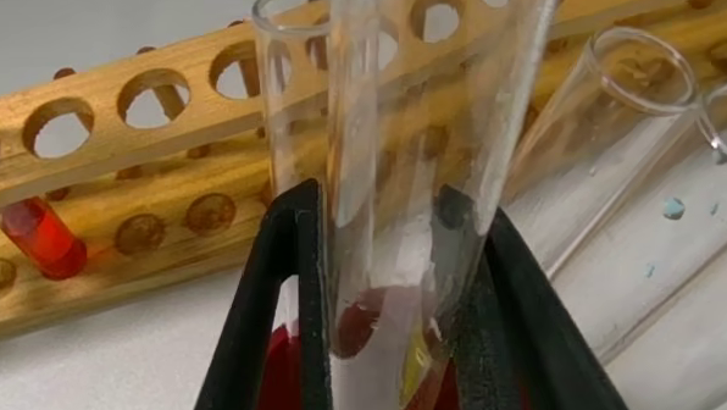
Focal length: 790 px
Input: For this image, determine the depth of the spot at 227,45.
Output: about 24.2 cm
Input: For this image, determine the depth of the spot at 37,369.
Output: about 29.4 cm
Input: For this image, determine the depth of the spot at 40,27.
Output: about 38.3 cm
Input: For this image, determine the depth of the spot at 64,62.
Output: about 37.0 cm
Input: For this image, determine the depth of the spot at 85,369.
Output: about 29.2 cm
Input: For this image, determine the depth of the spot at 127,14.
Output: about 38.1 cm
